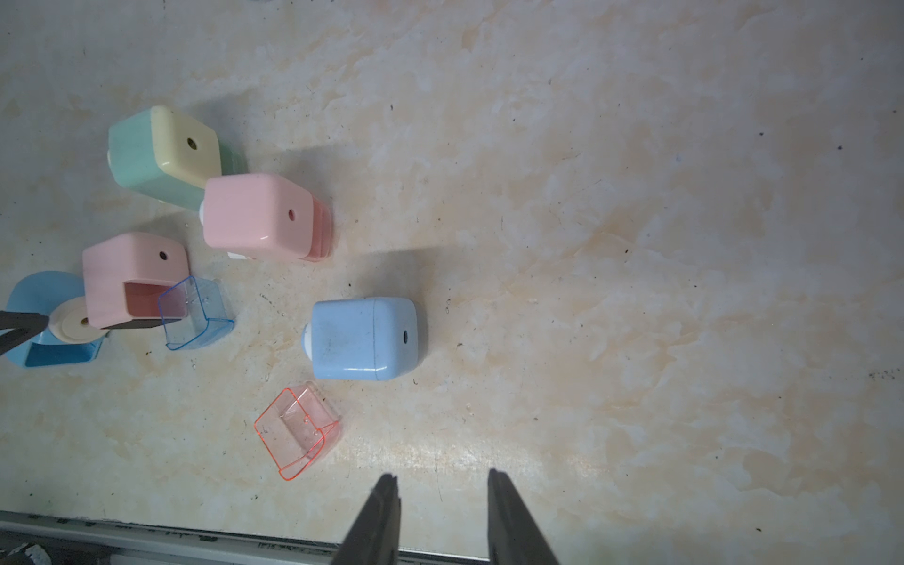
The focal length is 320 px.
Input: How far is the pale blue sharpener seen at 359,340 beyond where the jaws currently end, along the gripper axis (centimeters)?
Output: Approx. 11.6cm
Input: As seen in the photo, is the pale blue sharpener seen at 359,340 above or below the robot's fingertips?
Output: Above
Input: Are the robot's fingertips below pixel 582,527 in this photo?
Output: No
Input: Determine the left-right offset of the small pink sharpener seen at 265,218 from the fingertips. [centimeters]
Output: Left by 13.4cm
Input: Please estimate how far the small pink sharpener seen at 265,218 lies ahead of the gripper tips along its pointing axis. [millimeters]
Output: Approx. 169mm
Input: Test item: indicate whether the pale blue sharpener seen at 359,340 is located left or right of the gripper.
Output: Left
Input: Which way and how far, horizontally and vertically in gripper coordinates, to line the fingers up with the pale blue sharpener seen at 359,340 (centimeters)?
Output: Left by 5.9cm; down by 2.9cm
